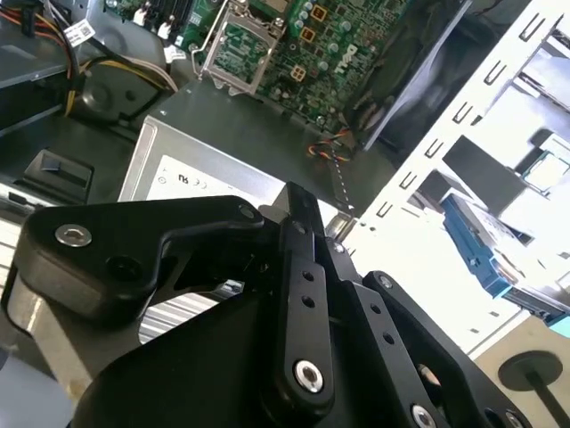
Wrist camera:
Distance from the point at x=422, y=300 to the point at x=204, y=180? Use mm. 384
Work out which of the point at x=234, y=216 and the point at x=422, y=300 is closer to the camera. point at x=234, y=216
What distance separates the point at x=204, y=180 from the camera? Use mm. 220
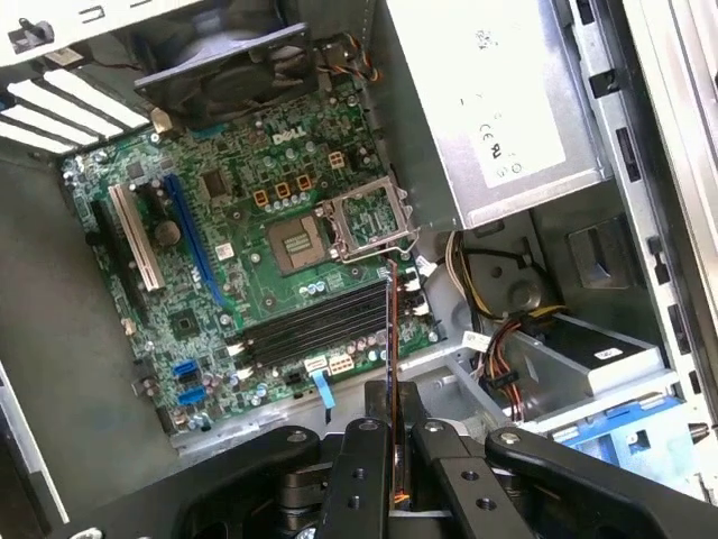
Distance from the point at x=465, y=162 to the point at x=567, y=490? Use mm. 164
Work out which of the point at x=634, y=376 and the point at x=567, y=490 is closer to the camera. point at x=567, y=490
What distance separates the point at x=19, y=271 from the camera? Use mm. 278
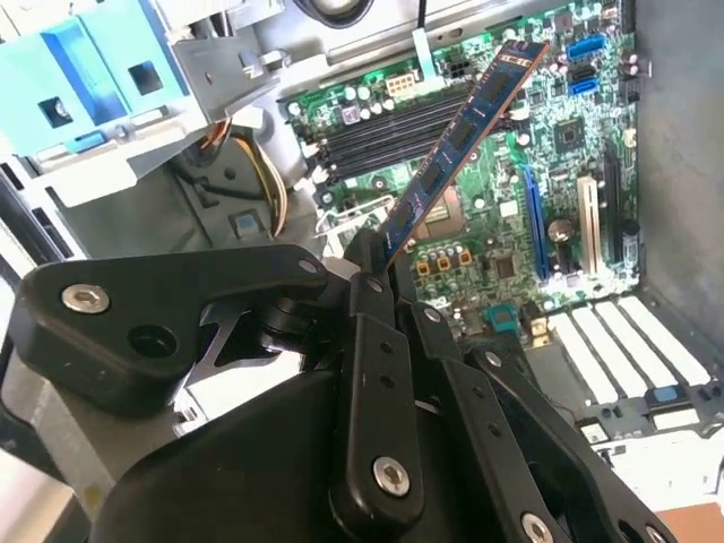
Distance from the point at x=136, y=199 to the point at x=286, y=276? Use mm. 234
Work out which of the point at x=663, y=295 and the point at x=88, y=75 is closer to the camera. point at x=88, y=75
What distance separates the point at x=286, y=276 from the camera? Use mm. 103
